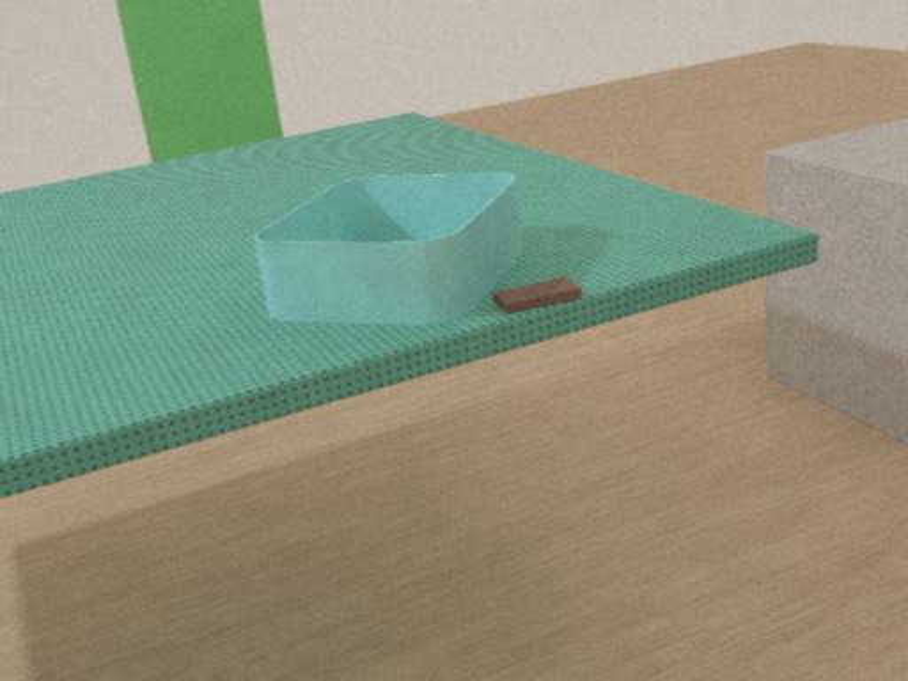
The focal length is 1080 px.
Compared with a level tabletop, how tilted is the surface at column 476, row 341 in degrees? 89 degrees.
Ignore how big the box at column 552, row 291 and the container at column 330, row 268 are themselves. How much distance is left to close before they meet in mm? 15 mm.
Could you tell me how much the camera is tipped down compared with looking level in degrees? 22 degrees.
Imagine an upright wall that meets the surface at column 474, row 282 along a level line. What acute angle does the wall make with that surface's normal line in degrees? 90 degrees.
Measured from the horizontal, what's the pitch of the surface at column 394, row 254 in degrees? 90 degrees.
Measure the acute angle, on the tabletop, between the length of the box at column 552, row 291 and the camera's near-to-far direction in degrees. 75 degrees.
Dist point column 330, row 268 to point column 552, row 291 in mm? 197 mm.
